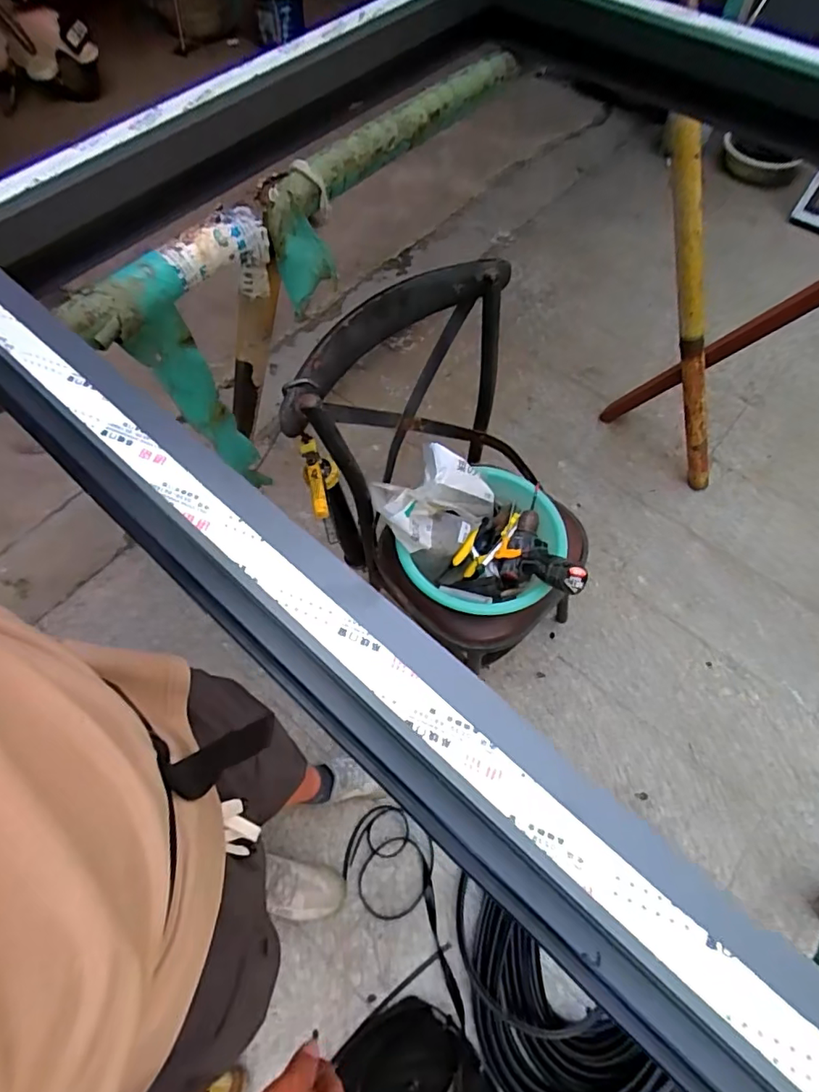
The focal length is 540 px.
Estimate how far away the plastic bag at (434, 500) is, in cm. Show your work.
Opposite edges: (394, 536), (479, 474)
Real size ≈ 19.5 cm
Size in the image = √((479 - 394)² + (536 - 474)²) = 105 px
Depth = focal length · real size / size in the image = 540 · 19.5 / 105 = 100.3 cm
